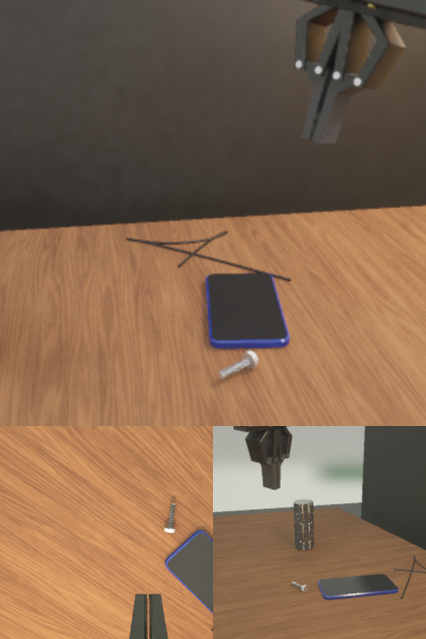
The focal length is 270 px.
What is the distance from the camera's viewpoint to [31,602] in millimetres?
368

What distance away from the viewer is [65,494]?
1.080 feet

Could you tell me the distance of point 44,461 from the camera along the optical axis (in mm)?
318

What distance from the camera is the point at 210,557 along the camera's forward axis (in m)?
0.347

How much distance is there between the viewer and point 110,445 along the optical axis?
314 millimetres

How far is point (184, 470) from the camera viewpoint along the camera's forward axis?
323mm
